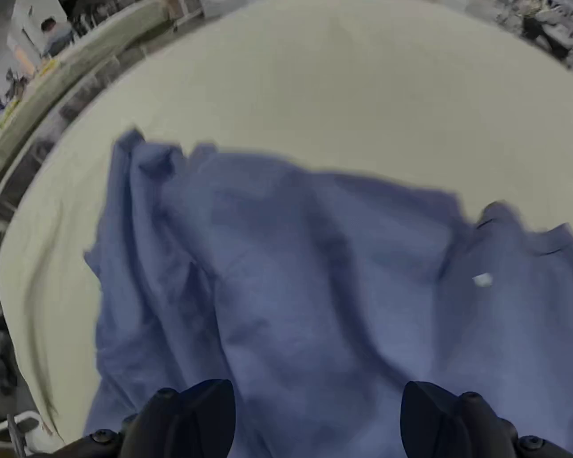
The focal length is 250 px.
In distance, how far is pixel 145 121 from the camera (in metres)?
0.27

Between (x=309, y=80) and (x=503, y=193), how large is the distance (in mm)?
225

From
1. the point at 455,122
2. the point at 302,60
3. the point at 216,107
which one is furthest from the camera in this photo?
the point at 302,60

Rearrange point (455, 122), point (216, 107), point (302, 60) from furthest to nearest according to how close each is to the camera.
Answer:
point (302, 60) → point (216, 107) → point (455, 122)

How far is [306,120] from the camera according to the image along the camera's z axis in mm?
218

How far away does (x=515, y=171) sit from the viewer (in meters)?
0.17

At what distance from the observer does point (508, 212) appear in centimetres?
14.6

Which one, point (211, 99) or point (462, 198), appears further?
point (211, 99)

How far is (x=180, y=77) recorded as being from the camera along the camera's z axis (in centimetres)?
31.8

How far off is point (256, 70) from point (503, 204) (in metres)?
0.31

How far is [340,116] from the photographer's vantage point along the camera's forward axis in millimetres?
216

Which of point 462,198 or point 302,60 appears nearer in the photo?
point 462,198

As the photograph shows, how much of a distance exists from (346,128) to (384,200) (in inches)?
3.64

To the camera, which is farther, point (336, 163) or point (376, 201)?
point (336, 163)

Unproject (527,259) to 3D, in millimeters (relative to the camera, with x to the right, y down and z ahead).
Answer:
(152, 12, 109)

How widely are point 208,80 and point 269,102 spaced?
122mm

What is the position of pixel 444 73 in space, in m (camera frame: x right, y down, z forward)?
(0.196, -0.219, 0.253)

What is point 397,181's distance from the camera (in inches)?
6.77

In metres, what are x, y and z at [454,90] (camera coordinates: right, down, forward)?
(0.189, -0.177, 0.231)

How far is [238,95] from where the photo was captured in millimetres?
258

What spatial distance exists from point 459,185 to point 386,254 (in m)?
0.10

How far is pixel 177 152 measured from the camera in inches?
8.52

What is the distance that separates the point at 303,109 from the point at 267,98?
46 millimetres
